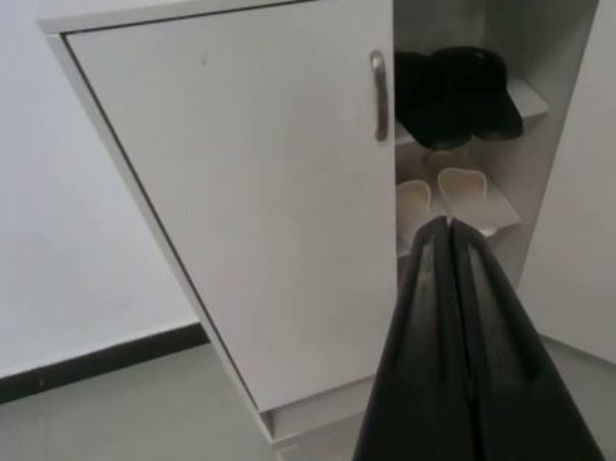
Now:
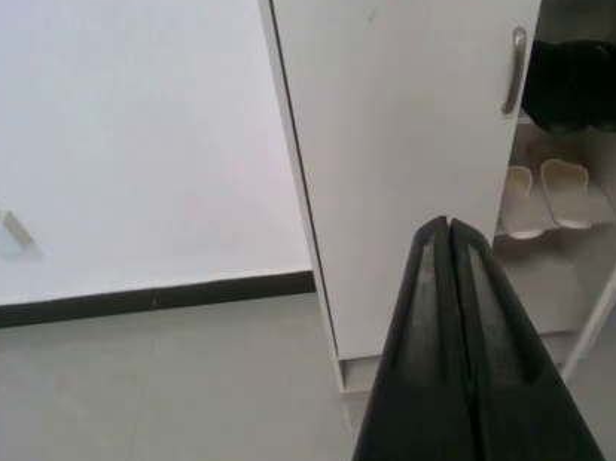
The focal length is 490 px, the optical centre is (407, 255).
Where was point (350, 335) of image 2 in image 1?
[264, 384]
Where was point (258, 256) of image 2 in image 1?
[155, 312]
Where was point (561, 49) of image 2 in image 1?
[433, 59]
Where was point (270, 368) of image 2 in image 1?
[188, 430]
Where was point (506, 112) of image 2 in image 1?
[380, 139]
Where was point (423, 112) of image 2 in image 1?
[287, 150]
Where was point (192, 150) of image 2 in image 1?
[51, 213]
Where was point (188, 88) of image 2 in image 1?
[28, 145]
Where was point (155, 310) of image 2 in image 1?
[46, 389]
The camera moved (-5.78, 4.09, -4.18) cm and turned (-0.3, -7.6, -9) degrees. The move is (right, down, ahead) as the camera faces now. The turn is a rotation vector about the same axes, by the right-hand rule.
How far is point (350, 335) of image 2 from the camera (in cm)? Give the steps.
In image 1: (264, 384)
Lens distortion: small
With the camera's turn undone = (264, 384) rotated by (0.3, 7.6, 9) degrees = (315, 359)
Shift in x = 315 − 350 = -35 px
Pixels from centre = 315 − 407 = -92 px
Depth = (focal length × move right − pixels from centre × move ahead) / shift = (490 × (-5.78) − (-92) × (-4.18)) / (-35) = (-2832.2 − 384.56) / (-35) = -3216.76 / (-35) = 91.9 cm
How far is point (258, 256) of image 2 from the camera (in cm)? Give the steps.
In image 1: (155, 312)
Lens distortion: small
With the camera's turn undone = (155, 312) rotated by (0.3, 7.6, 9) degrees = (227, 273)
Shift in x = 227 − 258 = -31 px
Pixels from centre = 227 − 407 = -180 px
Depth = (focal length × move right − pixels from centre × move ahead) / shift = (490 × (-5.78) − (-180) × (-4.18)) / (-31) = (-2832.2 − 752.4) / (-31) = -3584.6 / (-31) = 115.6 cm
